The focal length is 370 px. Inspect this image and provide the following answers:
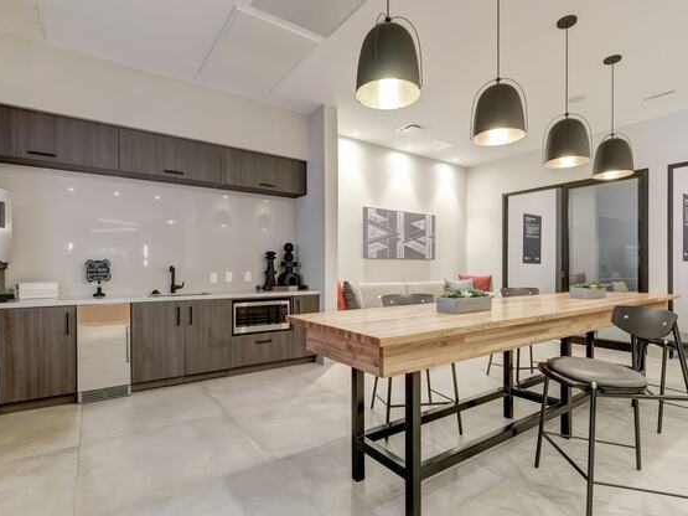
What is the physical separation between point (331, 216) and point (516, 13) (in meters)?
2.68

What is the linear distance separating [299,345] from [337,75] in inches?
120

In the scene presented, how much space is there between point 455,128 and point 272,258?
10.4ft

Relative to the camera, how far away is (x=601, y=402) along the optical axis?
3.11 metres

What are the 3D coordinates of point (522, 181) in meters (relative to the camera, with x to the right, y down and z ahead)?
(3.14, -1.34, 6.43)

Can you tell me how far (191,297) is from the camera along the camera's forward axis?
3871 millimetres

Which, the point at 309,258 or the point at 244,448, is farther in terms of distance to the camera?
the point at 309,258

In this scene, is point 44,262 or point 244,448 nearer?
point 244,448

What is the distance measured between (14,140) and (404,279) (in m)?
5.03

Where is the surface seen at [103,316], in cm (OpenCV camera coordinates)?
(-212, 52, 340)

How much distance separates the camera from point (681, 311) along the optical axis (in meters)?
5.04

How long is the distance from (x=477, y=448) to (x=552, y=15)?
319cm

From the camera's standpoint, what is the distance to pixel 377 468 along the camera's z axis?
2.16m

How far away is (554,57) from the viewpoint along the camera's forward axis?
348cm

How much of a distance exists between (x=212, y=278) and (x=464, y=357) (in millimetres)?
3486

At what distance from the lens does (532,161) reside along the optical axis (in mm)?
6302

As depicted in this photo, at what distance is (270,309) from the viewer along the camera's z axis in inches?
170

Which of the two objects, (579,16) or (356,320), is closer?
(356,320)

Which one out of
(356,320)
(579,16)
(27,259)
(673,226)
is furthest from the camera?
(673,226)

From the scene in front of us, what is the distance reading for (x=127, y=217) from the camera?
4055 millimetres

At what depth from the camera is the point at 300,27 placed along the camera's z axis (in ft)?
10.3

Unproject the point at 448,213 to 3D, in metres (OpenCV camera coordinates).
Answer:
(1.97, -0.83, 6.96)

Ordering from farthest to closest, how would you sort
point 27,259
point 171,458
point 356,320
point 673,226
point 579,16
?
point 673,226 > point 27,259 > point 579,16 > point 171,458 > point 356,320
